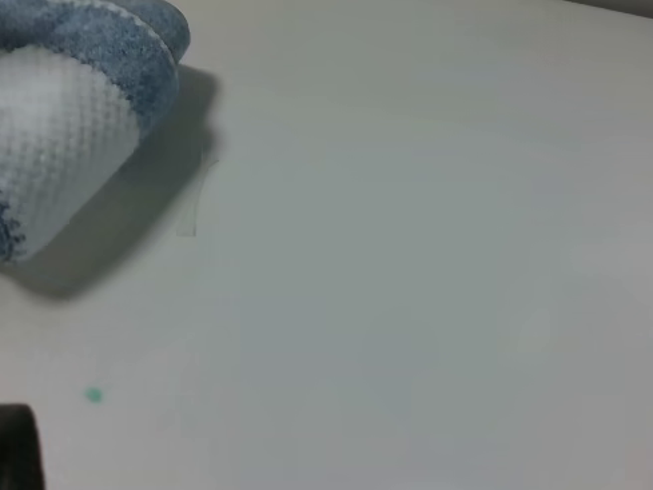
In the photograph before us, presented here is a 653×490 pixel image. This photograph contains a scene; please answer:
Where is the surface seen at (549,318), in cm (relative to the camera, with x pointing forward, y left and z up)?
(45.6, -12.5, -4.1)

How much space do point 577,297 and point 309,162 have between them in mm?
179

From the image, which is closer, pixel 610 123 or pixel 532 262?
pixel 532 262

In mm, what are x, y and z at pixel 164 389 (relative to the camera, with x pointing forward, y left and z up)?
(395, 78, -70)

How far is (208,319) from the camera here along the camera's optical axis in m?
0.423

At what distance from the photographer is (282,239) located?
0.463 meters

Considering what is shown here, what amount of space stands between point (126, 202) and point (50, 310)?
8.1 centimetres

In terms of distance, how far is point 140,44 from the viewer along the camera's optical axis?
45.3 cm

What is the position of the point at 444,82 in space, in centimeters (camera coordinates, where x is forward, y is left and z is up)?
(57.3, -8.3, 11.5)

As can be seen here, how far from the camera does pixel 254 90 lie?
538 millimetres

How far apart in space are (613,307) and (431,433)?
14.2 cm

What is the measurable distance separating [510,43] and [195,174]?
0.898ft

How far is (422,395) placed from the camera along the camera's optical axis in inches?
16.25

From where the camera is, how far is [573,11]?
2.131ft

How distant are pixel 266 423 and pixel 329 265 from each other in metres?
0.104

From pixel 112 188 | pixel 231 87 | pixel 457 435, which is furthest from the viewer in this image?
pixel 231 87

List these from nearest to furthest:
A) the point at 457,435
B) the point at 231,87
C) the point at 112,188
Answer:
the point at 457,435 → the point at 112,188 → the point at 231,87

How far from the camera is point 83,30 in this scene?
1.460 feet

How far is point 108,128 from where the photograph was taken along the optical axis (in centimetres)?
42.0

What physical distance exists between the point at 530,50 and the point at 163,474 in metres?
0.414

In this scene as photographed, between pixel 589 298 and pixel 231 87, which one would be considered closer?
pixel 589 298

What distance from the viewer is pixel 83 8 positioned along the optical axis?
459mm

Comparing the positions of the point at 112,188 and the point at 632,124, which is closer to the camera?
the point at 112,188
